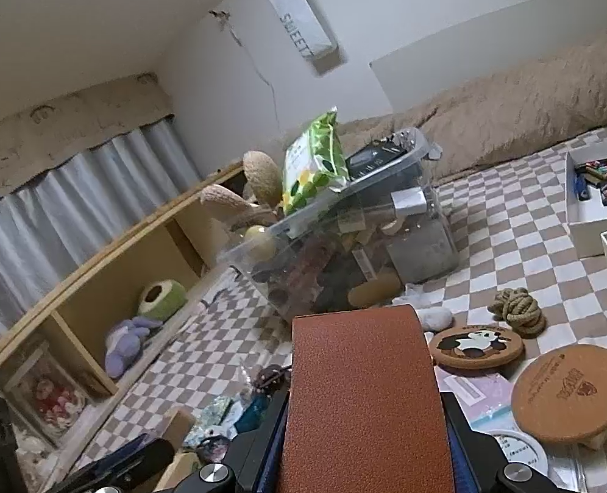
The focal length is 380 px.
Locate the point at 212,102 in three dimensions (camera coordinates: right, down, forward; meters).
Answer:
(-0.390, -0.604, 1.471)

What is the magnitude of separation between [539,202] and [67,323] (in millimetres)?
1148

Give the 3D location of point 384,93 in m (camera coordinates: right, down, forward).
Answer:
(0.253, -0.528, 1.191)

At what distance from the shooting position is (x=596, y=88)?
62.5cm

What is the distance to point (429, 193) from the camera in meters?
0.53

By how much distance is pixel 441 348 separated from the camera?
33.1cm

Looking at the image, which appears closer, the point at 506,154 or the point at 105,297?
the point at 506,154

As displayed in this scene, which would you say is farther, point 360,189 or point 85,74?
point 85,74

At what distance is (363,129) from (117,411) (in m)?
1.03

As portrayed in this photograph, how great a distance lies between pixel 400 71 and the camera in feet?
3.72

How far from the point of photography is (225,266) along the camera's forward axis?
125.7 cm

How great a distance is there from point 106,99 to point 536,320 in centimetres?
157.9

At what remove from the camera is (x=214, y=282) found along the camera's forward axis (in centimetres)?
117.1

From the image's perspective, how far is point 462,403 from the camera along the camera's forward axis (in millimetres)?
268

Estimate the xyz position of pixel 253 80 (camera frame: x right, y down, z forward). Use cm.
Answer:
(-21.2, -64.6, 136.3)

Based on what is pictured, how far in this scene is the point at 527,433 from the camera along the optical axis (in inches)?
7.87

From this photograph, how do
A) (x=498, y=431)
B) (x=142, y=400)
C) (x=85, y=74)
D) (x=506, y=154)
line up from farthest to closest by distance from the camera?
(x=85, y=74)
(x=506, y=154)
(x=142, y=400)
(x=498, y=431)

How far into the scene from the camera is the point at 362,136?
3.622 ft

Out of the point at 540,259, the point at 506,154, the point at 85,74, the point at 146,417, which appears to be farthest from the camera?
the point at 85,74

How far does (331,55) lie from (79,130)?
3.074ft

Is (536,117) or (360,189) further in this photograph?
(536,117)

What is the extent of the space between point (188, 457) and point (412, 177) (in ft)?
1.58

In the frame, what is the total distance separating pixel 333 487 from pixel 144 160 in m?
1.52
